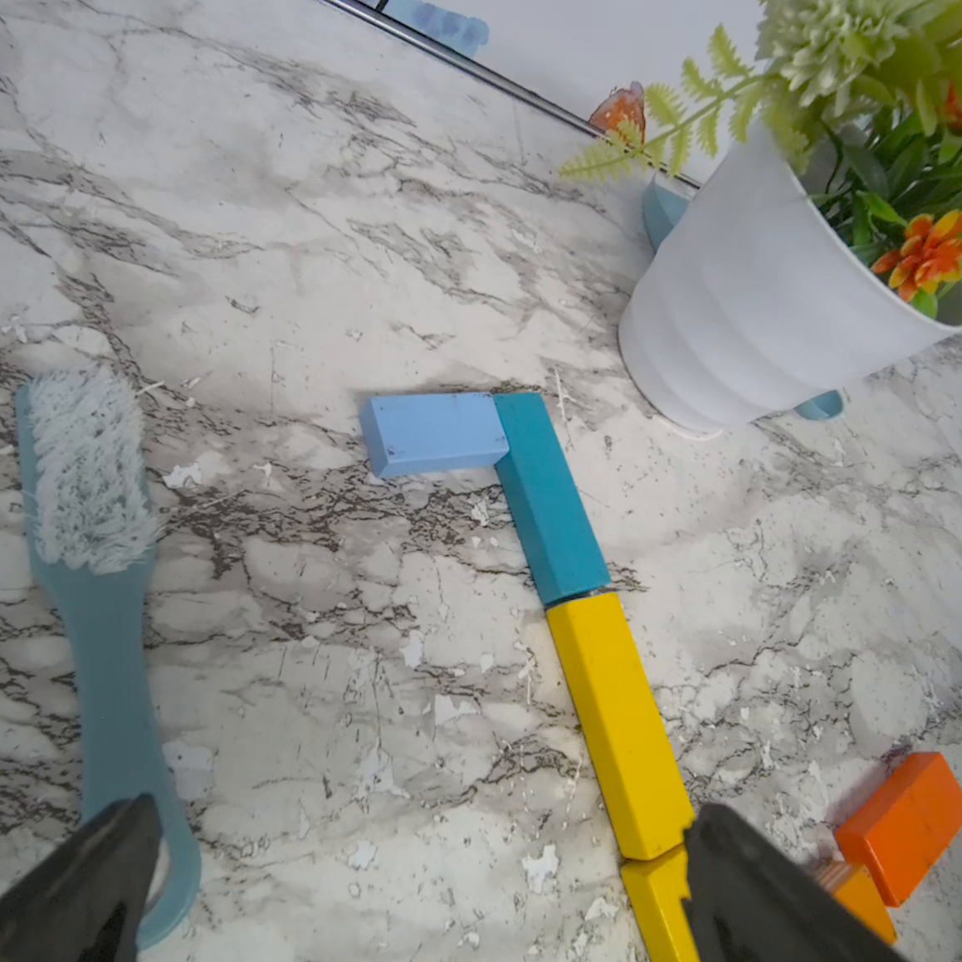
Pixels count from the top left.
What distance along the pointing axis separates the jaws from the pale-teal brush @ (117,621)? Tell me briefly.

Estimated 7.4 cm.

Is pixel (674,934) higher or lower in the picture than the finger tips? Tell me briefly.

Pixel (674,934) is lower in the picture.

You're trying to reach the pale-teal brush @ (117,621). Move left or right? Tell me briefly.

Easy: left.

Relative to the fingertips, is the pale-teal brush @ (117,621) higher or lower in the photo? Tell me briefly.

In the photo, the pale-teal brush @ (117,621) appears higher than the fingertips.

